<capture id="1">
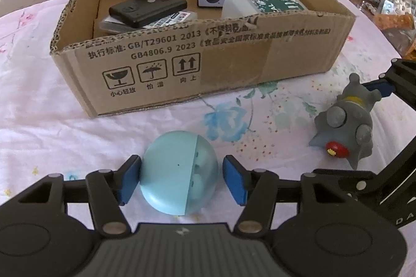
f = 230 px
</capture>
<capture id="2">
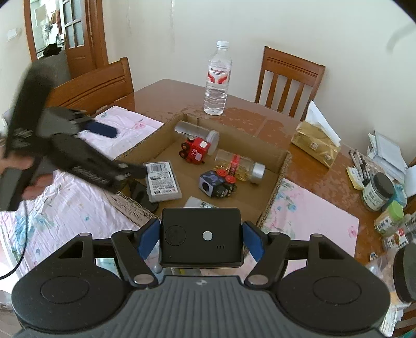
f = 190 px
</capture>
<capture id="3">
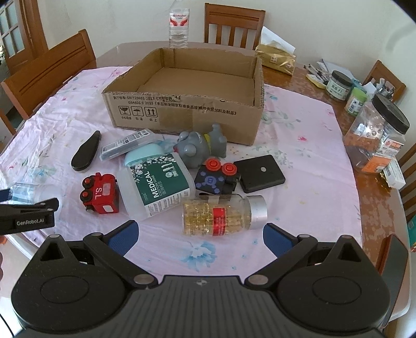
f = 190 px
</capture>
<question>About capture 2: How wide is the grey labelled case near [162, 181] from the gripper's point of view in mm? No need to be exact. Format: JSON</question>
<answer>{"value_mm": 53}</answer>
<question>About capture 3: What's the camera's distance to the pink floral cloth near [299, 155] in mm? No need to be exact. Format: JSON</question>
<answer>{"value_mm": 299}</answer>
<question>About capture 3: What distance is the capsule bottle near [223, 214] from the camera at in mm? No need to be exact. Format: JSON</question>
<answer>{"value_mm": 193}</answer>
